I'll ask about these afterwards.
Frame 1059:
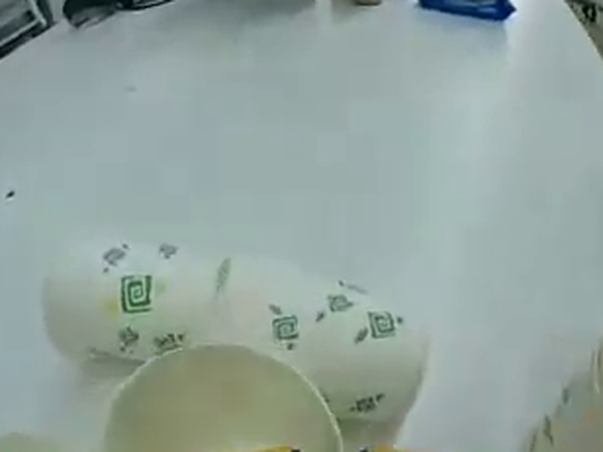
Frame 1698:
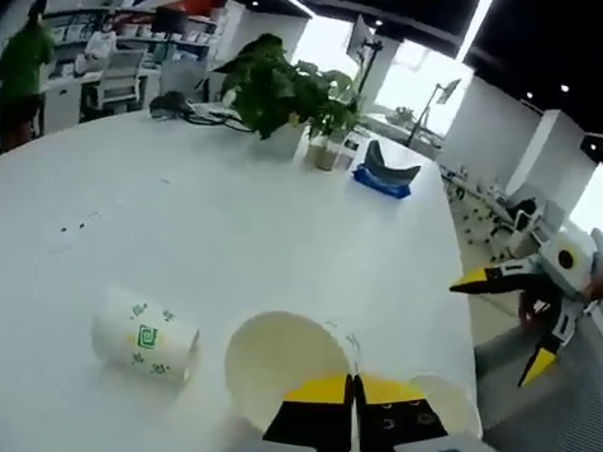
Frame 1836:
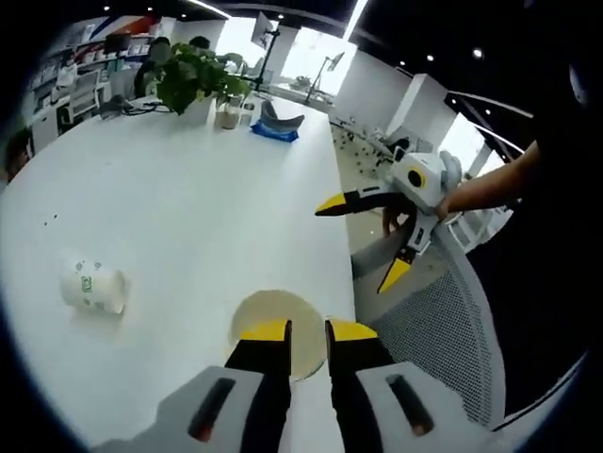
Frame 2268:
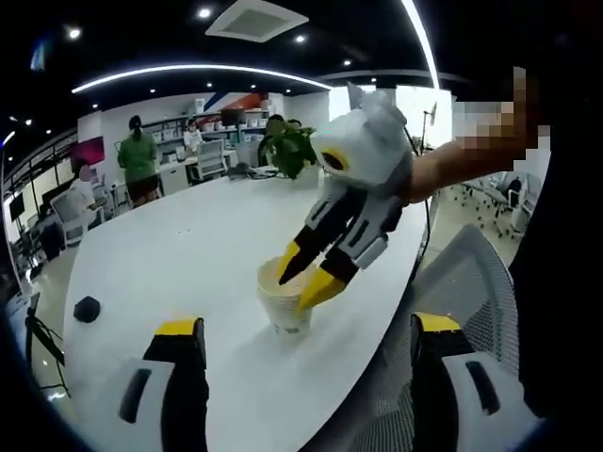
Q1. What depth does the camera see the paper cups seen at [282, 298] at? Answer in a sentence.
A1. The estimated depth of the paper cups seen at [282, 298] from the camera is 20.3 centimeters.

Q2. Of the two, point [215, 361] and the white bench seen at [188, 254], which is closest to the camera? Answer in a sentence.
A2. The nearer to the camera, of point [215, 361] and the white bench seen at [188, 254], is point [215, 361].

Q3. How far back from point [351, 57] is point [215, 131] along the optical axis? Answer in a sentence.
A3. Subtracting the depth of point [351, 57] from that of point [215, 131] gives 125.7 centimeters.

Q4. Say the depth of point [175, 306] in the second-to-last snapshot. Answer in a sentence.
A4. Point [175, 306] in the second-to-last snapshot sits 19.2 centimeters from the camera.

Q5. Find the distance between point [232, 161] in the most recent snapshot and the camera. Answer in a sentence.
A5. Along the camera's viewing axis, point [232, 161] in the most recent snapshot is 304.8 centimeters out.

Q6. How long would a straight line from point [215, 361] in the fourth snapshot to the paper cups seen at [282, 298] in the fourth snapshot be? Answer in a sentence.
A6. Point [215, 361] in the fourth snapshot and the paper cups seen at [282, 298] in the fourth snapshot are 15.3 centimeters apart.

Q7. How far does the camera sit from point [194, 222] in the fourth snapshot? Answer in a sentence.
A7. The z-distance from the camera to point [194, 222] in the fourth snapshot is 61.1 centimeters.

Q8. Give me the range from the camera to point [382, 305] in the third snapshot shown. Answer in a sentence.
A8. As far as I can tell, point [382, 305] in the third snapshot shown is 28.6 centimeters from the camera.

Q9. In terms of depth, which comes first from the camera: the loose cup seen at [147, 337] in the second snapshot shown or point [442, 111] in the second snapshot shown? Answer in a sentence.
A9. From the camera's viewpoint, the closer of the loose cup seen at [147, 337] in the second snapshot shown and point [442, 111] in the second snapshot shown is the loose cup seen at [147, 337] in the second snapshot shown.

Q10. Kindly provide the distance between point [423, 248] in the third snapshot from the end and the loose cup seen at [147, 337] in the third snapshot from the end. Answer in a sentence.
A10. In the real scene, point [423, 248] in the third snapshot from the end and the loose cup seen at [147, 337] in the third snapshot from the end are separated by 52.3 centimeters, point to point.

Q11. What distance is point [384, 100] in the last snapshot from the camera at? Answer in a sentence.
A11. The camera sees point [384, 100] in the last snapshot at a depth of 12.2 centimeters.

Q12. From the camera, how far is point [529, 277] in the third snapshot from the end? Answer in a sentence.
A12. In camera coordinates, point [529, 277] in the third snapshot from the end has a depth of 23.4 centimeters.

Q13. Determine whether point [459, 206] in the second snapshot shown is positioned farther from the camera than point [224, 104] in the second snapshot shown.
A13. yes

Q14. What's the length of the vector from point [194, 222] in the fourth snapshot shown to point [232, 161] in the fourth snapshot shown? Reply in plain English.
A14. Straight-line distance, point [194, 222] in the fourth snapshot shown to point [232, 161] in the fourth snapshot shown: 278.2 centimeters.

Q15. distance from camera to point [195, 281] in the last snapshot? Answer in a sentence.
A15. Point [195, 281] in the last snapshot lies at roughly 35.9 centimeters from the camera.

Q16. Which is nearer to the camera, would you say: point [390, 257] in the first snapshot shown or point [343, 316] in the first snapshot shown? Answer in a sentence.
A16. Of point [390, 257] in the first snapshot shown and point [343, 316] in the first snapshot shown, the shallower in depth is point [343, 316] in the first snapshot shown.

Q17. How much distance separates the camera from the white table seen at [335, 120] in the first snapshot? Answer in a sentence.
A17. The camera sees the white table seen at [335, 120] in the first snapshot at a depth of 37.2 centimeters.

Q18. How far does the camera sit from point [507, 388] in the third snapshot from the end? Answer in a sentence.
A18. From the lens, point [507, 388] in the third snapshot from the end is about 22.5 centimeters away.

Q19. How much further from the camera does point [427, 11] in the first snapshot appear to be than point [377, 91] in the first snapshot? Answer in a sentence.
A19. Along the viewing axis, point [427, 11] in the first snapshot lies beyond point [377, 91] in the first snapshot by 22.2 centimeters.

